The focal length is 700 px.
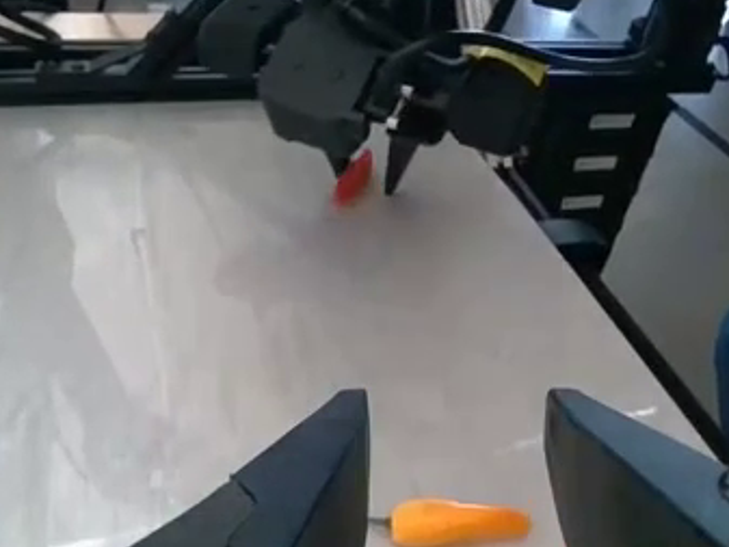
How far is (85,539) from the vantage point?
0.253 metres

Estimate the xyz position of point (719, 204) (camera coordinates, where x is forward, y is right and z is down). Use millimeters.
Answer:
(2183, 1128, -220)

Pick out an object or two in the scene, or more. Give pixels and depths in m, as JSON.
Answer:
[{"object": "orange carrot", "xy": [453, 526], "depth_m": 0.256}]

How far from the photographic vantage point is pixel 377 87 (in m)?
0.339

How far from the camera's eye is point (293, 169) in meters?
0.466

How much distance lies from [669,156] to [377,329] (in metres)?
2.351

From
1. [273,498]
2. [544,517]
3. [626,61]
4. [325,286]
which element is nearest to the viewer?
[273,498]

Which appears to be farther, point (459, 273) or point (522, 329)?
point (459, 273)

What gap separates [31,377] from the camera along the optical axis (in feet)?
1.018

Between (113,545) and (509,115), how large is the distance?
0.876ft

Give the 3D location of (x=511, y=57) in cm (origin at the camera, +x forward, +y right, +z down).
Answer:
(37.2, 7.8, -11.4)

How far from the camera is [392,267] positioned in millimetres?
394

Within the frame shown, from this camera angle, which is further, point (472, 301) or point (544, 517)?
point (472, 301)

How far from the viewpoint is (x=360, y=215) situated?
43.2cm

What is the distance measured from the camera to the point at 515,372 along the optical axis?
0.337 m

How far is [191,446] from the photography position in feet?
0.950

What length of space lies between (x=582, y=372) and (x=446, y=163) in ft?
0.660

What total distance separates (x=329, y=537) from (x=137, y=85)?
49.3 cm
